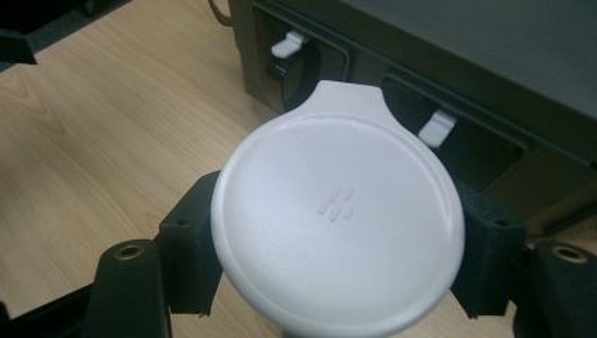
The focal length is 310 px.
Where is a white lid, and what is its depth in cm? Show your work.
Pixel: (338, 223)
Edges: (258, 130), (417, 320)
Apparent size = √((417 - 258)² + (320 - 130)²) = 248 px
Real size ≈ 6.5 cm
Depth = focal length · real size / apparent size = 310 · 6.5 / 248 = 8.1 cm
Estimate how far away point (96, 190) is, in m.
0.341
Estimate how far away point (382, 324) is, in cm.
7.2
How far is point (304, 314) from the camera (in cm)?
7.2
